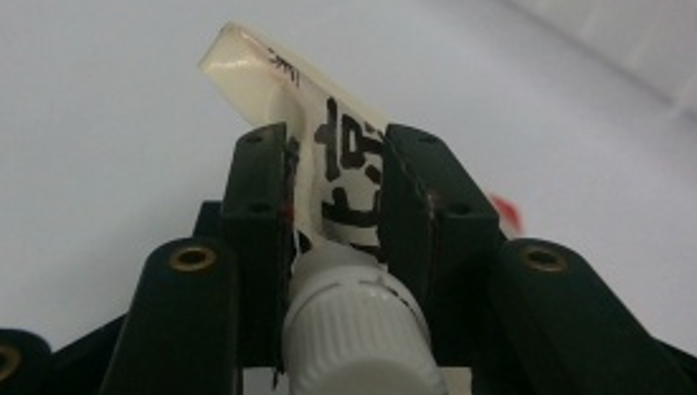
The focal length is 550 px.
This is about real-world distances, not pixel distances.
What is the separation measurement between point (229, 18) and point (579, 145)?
0.18 meters

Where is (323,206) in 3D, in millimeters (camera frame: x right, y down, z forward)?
(-5, 2, 101)

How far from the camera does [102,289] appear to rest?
0.19 m

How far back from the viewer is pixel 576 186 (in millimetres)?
239

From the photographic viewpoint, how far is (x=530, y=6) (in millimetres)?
285

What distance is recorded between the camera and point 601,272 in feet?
0.72

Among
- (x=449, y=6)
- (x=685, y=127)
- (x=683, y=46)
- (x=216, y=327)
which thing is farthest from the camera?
(x=449, y=6)

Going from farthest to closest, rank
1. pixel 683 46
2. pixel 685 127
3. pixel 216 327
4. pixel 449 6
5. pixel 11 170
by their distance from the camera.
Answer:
1. pixel 449 6
2. pixel 685 127
3. pixel 683 46
4. pixel 11 170
5. pixel 216 327

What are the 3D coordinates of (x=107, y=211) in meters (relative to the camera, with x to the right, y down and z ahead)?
(-0.096, 0.006, 0.211)

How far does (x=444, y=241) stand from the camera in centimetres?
7.5

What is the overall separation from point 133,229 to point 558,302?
0.18m

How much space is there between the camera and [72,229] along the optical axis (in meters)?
0.20

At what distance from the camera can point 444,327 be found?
0.265 feet

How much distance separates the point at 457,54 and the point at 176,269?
23.5 cm

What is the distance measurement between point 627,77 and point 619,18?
33 mm

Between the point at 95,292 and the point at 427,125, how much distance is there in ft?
0.50

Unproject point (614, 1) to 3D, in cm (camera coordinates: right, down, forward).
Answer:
(11.6, -8.6, 24.9)

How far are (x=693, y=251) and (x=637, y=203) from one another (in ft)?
0.08

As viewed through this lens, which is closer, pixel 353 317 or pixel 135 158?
pixel 353 317

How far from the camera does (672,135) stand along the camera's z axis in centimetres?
25.9

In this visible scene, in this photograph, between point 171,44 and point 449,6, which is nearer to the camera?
point 171,44

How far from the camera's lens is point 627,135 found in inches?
10.10

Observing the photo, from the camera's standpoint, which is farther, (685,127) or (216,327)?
(685,127)
